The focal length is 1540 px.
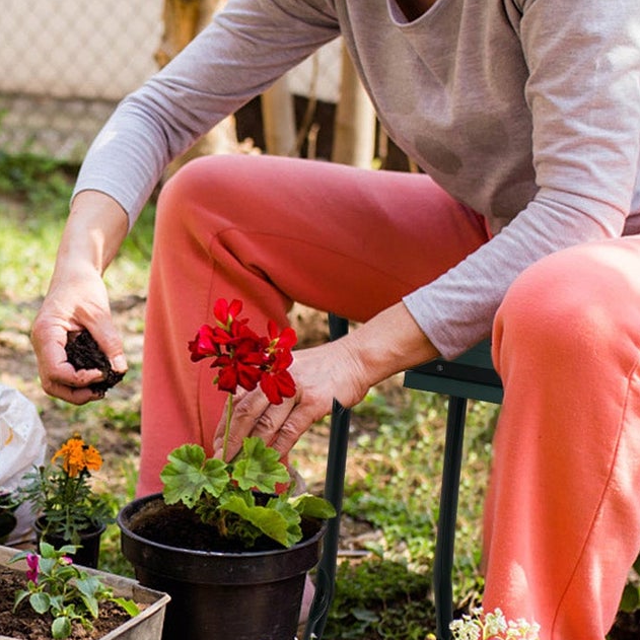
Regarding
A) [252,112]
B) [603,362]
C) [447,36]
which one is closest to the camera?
[603,362]

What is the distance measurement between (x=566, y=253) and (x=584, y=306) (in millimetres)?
104

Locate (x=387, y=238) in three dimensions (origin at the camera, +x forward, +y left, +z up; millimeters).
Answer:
(2461, -108, 128)

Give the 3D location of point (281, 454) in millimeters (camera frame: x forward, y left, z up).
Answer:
(2191, 55, -192)

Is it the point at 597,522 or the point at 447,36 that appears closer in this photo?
the point at 597,522

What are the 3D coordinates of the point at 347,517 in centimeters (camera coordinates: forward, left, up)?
(317, -6, -41)

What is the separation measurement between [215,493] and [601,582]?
1.72 feet

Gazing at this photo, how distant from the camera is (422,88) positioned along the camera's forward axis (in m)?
2.32

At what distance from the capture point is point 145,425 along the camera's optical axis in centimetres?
246

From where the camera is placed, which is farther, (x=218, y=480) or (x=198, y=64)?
(x=198, y=64)

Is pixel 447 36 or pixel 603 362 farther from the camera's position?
pixel 447 36

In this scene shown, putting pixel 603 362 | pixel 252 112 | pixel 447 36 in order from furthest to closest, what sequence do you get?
1. pixel 252 112
2. pixel 447 36
3. pixel 603 362

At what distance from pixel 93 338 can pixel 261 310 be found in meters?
0.33

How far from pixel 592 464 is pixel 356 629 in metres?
0.91

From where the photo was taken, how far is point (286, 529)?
2.08 m

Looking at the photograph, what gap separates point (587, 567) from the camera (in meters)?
1.91

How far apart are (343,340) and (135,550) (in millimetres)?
403

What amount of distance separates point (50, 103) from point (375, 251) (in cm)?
408

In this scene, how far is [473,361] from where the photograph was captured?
2341 mm

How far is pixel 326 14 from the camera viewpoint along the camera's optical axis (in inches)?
97.8

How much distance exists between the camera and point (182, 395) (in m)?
2.43

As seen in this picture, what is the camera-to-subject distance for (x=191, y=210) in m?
2.43

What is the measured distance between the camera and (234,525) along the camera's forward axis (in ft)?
7.03
